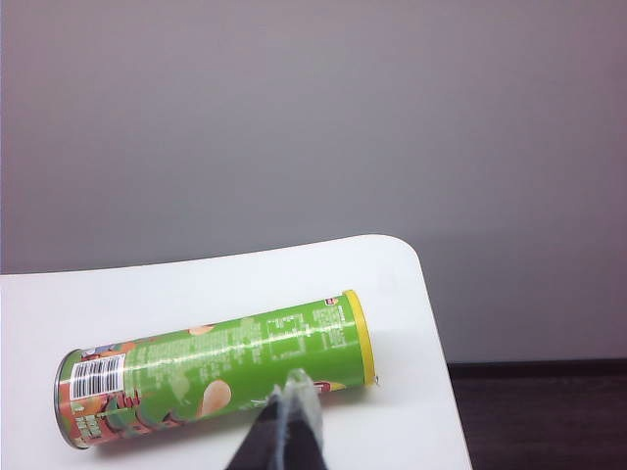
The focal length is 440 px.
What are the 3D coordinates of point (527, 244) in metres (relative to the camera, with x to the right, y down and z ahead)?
(0.398, 0.020, 0.854)

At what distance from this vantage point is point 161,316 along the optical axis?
429 millimetres

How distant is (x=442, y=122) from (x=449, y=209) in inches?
6.60

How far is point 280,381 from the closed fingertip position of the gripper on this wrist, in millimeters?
213

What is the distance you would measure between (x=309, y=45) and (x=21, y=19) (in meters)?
0.445

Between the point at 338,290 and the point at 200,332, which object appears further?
the point at 338,290

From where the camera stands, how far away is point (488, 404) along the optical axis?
3.496ft

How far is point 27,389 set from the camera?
1.232ft

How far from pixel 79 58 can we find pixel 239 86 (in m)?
0.257

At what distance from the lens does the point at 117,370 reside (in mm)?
292

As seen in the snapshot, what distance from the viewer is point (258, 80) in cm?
72.4

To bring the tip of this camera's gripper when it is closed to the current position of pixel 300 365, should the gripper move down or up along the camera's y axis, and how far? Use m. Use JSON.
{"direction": "down", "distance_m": 0.051}

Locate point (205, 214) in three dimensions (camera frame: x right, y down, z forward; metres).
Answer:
(-0.224, -0.037, 0.877)

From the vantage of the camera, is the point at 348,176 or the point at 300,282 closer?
the point at 300,282

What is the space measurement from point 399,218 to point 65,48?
0.630 m

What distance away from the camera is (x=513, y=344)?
3.308ft

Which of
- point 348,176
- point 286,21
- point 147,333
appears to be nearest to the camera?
point 147,333

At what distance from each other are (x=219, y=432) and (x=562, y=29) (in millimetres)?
688

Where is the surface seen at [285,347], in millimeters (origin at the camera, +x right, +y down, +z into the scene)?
(-22, 76, 298)

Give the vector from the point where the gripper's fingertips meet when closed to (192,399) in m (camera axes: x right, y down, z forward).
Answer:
(-0.074, 0.072, 0.199)

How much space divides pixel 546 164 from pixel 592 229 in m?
0.174

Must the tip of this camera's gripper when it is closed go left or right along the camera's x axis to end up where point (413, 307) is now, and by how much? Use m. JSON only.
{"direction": "right", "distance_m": 0.094}

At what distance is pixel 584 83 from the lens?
2.244ft

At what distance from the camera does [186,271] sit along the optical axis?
482 millimetres

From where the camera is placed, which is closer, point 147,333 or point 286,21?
point 147,333

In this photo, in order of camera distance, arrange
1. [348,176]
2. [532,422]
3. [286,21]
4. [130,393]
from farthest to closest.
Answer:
[532,422] → [348,176] → [286,21] → [130,393]

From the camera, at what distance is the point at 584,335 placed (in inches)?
38.51
